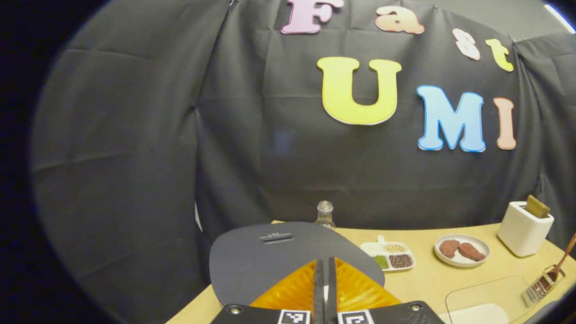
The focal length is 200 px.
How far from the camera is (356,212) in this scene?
70.3 centimetres

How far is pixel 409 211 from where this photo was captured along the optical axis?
0.658m

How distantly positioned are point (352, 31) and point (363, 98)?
0.408 meters

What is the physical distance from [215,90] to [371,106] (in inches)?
27.03

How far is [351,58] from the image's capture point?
697mm

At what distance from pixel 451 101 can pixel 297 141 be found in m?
0.699

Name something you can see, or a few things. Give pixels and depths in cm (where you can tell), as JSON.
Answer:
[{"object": "wire chopstick holder", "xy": [541, 287]}, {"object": "table", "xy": [426, 283], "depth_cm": 31.7}, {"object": "small glass bottle", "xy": [325, 214]}, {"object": "white toaster", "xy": [523, 228]}, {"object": "wooden spoon", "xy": [574, 242]}, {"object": "rice cooker", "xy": [282, 254]}]

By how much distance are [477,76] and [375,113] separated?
661 millimetres

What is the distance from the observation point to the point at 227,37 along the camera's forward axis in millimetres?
805

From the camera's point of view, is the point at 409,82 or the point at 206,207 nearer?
the point at 409,82

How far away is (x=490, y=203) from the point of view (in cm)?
57.8

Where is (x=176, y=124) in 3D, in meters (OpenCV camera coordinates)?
(-0.481, -0.175, 0.740)

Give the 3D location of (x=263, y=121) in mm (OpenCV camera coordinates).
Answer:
(-103, -182, 787)

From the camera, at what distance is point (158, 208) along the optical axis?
2.148ft

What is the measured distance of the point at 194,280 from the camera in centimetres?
73.8

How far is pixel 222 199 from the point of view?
864 millimetres

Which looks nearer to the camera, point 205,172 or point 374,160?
point 374,160
